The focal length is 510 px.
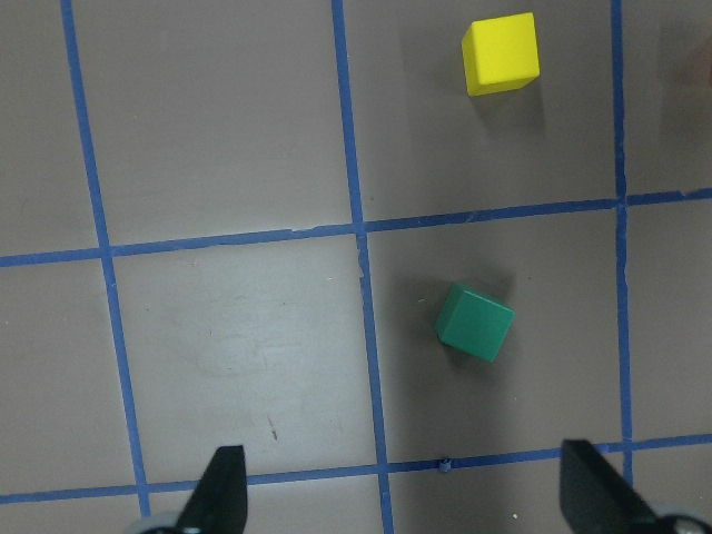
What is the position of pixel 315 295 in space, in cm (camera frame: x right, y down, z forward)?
(-4.3, 2.8, 48.9)

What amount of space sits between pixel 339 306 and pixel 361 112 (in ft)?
0.59

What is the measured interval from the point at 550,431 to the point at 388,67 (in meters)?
0.38

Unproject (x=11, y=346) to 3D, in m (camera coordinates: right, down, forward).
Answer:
(-0.339, 0.078, 0.498)

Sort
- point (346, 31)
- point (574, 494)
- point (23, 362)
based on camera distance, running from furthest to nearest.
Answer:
1. point (23, 362)
2. point (346, 31)
3. point (574, 494)

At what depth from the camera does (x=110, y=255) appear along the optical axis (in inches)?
19.10

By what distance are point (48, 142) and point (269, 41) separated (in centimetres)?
22.4

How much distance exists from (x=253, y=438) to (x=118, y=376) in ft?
0.47

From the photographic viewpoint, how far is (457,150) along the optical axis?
470 millimetres

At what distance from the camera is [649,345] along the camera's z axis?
49.2 centimetres

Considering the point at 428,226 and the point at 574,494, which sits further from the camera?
the point at 428,226

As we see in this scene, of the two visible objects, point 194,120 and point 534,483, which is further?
point 534,483

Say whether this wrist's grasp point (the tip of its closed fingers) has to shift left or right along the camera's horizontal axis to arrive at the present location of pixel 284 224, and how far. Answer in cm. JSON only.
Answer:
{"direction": "left", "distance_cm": 8.3}

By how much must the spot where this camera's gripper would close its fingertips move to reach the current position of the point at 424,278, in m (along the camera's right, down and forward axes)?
(0.048, -0.047, 0.325)

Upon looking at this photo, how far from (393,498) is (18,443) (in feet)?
1.24

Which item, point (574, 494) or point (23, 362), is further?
point (23, 362)

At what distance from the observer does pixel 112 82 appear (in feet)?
1.52

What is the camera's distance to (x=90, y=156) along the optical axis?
473 millimetres

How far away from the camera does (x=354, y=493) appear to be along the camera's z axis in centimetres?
51.5

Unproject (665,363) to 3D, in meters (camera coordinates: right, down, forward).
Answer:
(0.294, 0.094, 0.495)

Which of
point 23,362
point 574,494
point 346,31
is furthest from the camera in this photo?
point 23,362

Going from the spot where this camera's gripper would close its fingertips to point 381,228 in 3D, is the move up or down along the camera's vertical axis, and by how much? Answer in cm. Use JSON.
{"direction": "up", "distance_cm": 9.3}

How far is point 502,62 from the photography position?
413 millimetres

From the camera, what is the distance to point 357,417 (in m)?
0.51

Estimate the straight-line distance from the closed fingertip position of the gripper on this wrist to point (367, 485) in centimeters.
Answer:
38.8

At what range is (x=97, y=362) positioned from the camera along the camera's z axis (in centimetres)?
49.9

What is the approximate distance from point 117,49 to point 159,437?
1.208ft
